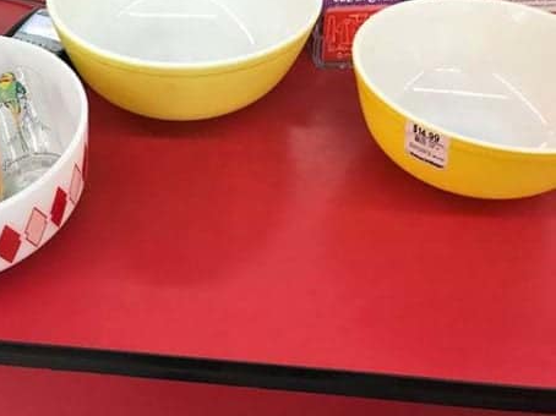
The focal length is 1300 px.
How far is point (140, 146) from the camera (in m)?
1.14
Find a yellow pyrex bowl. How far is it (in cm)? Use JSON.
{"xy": [184, 20], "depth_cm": 125.5}
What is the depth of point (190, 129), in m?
1.16
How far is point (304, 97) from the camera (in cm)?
118.9
